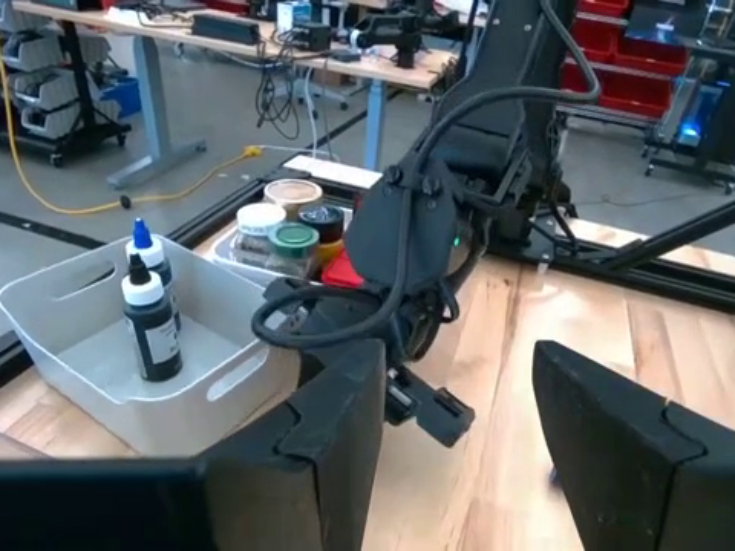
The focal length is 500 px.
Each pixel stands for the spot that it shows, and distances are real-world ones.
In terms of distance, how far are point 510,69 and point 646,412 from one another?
0.323 m

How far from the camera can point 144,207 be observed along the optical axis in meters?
2.468

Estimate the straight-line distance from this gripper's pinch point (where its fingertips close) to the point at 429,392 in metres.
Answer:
0.246

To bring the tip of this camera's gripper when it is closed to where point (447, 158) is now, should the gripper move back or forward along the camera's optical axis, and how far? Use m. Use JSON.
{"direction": "forward", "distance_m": 0.231}

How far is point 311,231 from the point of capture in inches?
18.06

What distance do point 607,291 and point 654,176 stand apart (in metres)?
3.423

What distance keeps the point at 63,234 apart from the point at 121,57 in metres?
1.622

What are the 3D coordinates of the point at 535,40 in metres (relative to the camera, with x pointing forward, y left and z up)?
(0.336, -0.117, 0.164)

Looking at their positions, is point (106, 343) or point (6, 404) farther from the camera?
point (106, 343)

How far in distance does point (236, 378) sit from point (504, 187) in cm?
25.6

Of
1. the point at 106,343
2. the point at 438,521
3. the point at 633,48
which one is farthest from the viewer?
the point at 633,48

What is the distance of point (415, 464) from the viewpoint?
1.273 feet

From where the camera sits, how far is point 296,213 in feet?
1.623

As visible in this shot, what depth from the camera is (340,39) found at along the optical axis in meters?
2.101

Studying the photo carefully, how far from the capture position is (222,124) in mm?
3481

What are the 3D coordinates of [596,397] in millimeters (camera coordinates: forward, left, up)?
(73, -35, -19)

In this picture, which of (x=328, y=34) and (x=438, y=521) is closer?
(x=438, y=521)

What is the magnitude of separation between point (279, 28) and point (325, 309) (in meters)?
2.147

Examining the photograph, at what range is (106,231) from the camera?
7.425 ft

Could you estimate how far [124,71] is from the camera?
3.270 meters

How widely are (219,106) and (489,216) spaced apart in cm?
384.2

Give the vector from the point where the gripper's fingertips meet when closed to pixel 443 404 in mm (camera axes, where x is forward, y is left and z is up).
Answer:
(225, -31, -68)

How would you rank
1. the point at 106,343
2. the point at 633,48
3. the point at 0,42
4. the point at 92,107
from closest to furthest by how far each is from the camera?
the point at 106,343 → the point at 0,42 → the point at 92,107 → the point at 633,48

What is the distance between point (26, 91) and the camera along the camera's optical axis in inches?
100.52

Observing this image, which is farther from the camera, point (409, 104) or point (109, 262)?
point (409, 104)

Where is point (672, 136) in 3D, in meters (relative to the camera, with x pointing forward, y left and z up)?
(3.534, -2.316, 1.054)

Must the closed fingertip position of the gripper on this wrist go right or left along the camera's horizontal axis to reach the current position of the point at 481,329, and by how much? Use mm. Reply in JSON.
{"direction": "right", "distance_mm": 104}
